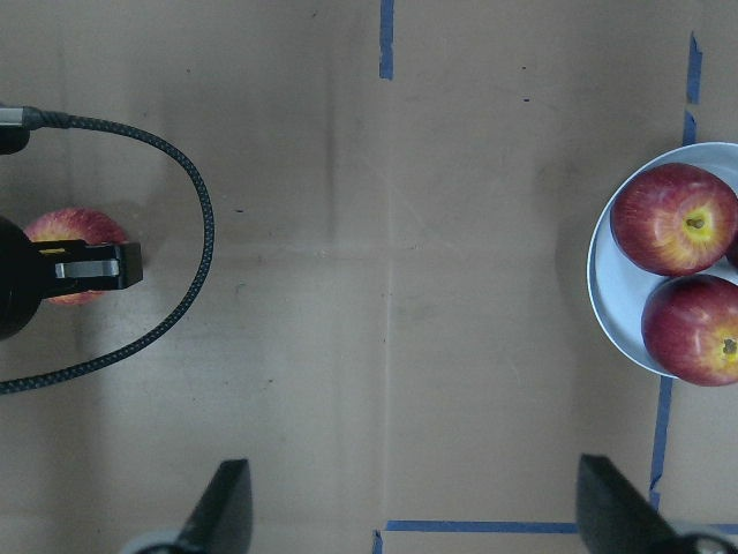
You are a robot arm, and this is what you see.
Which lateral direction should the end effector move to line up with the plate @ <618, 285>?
right
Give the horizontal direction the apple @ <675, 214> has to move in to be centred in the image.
left
